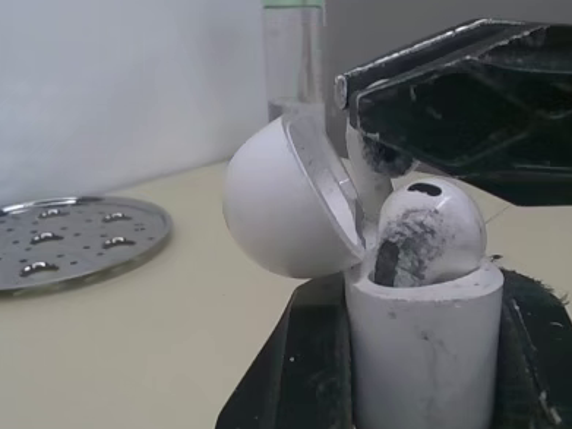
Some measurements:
1. will need to grip the earbud seen at <432, 230>, how wide is it
Give it in centimeters.
My estimate is 1.4 cm.
